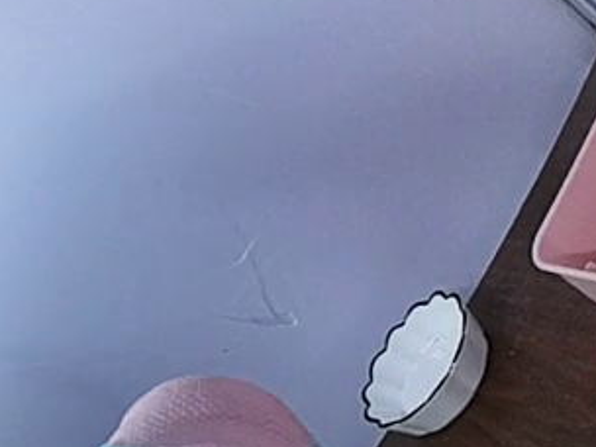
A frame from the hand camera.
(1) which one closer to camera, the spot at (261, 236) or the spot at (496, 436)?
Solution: spot at (496, 436)
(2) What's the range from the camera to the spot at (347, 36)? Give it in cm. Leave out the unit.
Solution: 68.7
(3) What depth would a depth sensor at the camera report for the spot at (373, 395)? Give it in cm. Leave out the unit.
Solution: 63.3
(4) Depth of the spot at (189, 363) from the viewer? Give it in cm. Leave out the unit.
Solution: 66.3
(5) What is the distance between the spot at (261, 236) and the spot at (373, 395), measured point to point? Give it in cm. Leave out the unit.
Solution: 19.4
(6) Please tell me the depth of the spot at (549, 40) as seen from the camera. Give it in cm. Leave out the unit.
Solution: 74.7
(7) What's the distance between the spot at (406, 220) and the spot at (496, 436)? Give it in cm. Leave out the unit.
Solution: 27.3
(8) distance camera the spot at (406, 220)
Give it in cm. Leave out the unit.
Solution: 71.0
